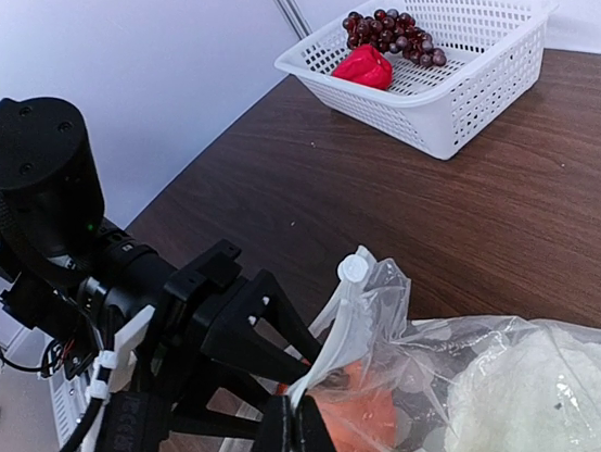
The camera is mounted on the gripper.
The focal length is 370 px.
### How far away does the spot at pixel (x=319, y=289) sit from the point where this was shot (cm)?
Approximately 34.0 cm.

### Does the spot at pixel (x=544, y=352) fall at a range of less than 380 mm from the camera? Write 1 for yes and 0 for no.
1

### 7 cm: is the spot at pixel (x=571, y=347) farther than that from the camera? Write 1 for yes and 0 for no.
1

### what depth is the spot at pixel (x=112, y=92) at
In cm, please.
Approximately 61.2 cm.

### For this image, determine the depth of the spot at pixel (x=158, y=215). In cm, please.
Approximately 61.4 cm.

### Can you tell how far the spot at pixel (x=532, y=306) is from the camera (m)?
Approximately 0.228 m.

